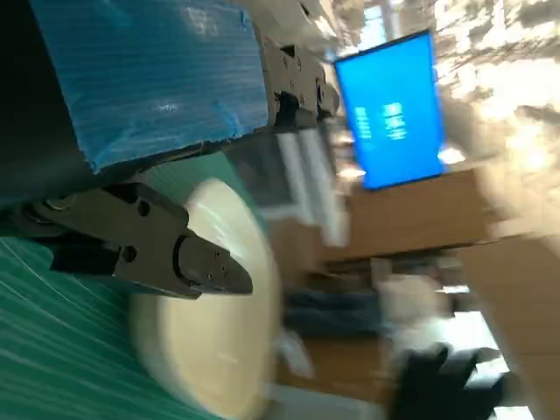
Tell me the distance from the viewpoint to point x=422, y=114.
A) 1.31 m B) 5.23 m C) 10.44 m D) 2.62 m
A)
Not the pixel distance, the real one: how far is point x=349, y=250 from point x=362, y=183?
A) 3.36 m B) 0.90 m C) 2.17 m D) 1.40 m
C)
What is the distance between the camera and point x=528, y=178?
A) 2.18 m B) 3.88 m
B)
